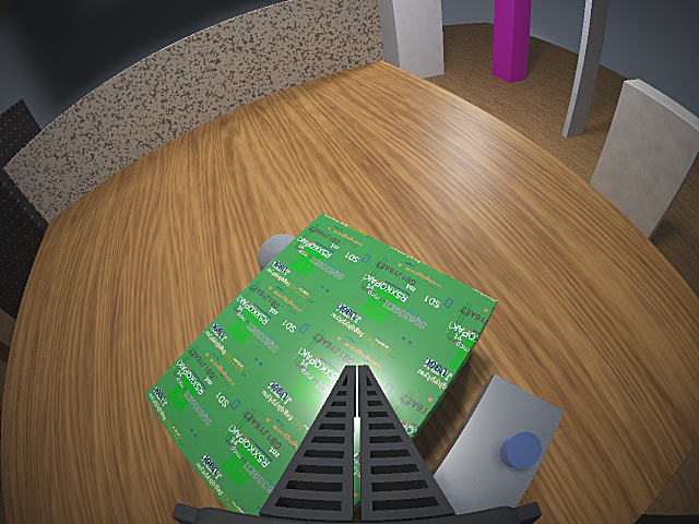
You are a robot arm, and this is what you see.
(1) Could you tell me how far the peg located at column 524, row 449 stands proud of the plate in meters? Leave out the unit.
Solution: 0.018
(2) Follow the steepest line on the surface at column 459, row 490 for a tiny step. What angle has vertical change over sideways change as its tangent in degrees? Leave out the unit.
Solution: 0
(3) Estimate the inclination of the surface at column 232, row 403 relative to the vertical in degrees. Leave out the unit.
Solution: 90
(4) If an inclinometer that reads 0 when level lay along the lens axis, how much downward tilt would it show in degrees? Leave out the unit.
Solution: 52
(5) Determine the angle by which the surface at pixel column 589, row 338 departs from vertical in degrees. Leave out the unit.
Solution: 90
